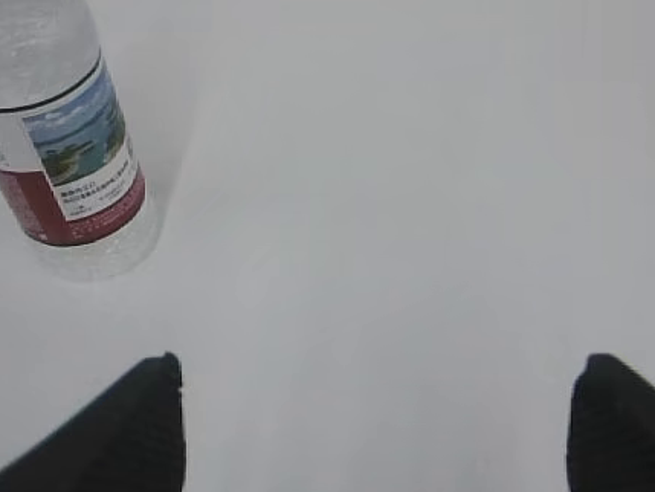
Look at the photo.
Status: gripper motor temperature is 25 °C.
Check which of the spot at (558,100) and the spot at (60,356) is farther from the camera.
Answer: The spot at (558,100).
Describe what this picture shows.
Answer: A clear bottle with a picture label and a dark red band stands on a plain white surface, with two dark gripper fingers at the bottom corners.
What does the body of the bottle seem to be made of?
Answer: It seems to be made of clear plastic.
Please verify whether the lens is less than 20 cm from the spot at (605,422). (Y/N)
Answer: Y.
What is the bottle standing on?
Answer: A plain white surface
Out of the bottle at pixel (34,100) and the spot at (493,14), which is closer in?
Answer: The bottle at pixel (34,100).
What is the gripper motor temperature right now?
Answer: The gripper motor temperature is 25 °C.
